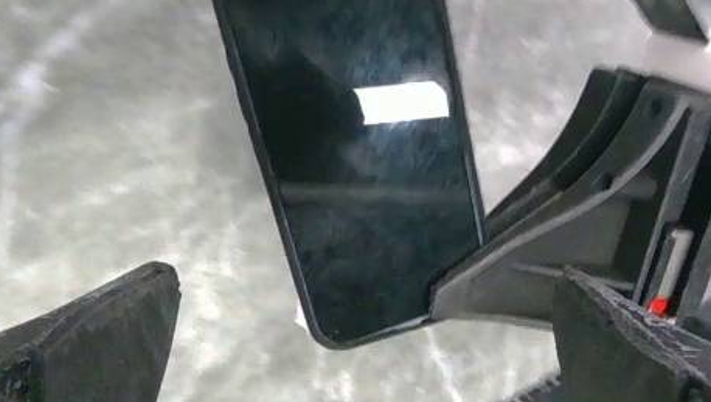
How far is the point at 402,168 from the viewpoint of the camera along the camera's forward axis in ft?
0.78

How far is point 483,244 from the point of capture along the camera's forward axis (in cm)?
25.6

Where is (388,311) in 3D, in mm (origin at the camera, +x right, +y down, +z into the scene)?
(13, 41, 252)

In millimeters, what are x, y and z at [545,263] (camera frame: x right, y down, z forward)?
(73, 24, 255)

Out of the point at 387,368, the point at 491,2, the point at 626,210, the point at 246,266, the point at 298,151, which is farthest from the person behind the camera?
the point at 491,2

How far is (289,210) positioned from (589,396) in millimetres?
135

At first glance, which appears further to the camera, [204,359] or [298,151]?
[204,359]

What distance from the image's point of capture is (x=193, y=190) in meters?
0.35

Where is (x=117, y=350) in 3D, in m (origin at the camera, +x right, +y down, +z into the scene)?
(-0.041, 0.026, 0.118)

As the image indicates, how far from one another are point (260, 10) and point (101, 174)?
153 millimetres

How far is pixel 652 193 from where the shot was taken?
24.2cm

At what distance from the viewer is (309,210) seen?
23.5cm

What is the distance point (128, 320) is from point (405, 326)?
0.15 metres

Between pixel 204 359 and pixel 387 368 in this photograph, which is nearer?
pixel 204 359

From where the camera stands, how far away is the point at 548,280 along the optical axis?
0.845ft

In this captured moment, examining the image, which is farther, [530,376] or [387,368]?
[530,376]

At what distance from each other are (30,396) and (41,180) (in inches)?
9.46

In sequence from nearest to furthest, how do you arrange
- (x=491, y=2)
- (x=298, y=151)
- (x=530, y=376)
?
(x=298, y=151), (x=491, y=2), (x=530, y=376)

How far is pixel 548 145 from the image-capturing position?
1.625ft

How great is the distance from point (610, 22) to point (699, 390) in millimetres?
514

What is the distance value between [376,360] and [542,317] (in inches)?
6.73

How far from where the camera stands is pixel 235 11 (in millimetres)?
205

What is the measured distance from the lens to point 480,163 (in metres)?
0.46
